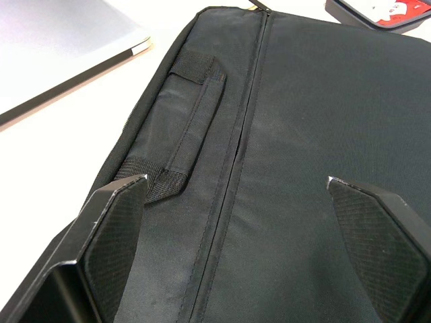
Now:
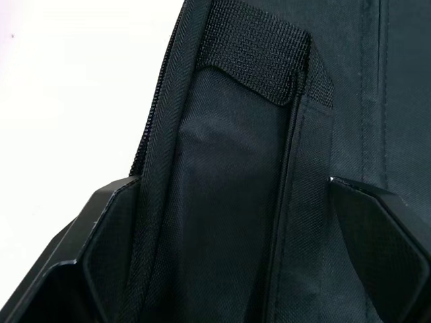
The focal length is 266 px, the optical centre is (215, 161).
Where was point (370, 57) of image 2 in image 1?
[254, 63]
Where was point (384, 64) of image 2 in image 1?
[261, 65]
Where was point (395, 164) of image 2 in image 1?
[262, 103]
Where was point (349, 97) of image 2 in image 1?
[240, 80]
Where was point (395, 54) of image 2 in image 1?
[268, 59]
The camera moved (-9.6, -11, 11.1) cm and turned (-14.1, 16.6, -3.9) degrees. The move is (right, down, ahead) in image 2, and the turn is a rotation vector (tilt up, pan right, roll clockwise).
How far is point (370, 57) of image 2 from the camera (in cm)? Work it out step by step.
Match in image 1: (254, 63)
Lens distortion: small
Corrected for the turn = (254, 63) rotated by (14.1, -16.6, 3.9) degrees = (186, -20)
Parallax in x = 186 − 370 = -184 px
Pixels from centre = 186 − 215 = -29 px
Depth = (focal length × move right − pixels from centre × move ahead) ÷ parallax = (266 × (-9.6) − (-29) × 11.1) ÷ (-184) = (-2553.6 − (-321.9)) ÷ (-184) = -2231.7 ÷ (-184) = 12.1 cm
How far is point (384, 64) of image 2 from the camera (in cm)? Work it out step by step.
Match in image 1: (261, 65)
Lens distortion: small
Corrected for the turn = (261, 65) rotated by (14.1, -16.6, 3.9) degrees = (194, -15)
Parallax in x = 194 − 384 = -190 px
Pixels from centre = 194 − 215 = -21 px
Depth = (focal length × move right − pixels from centre × move ahead) ÷ parallax = (266 × (-9.6) − (-21) × 11.1) ÷ (-190) = (-2553.6 − (-233.1)) ÷ (-190) = -2320.5 ÷ (-190) = 12.2 cm
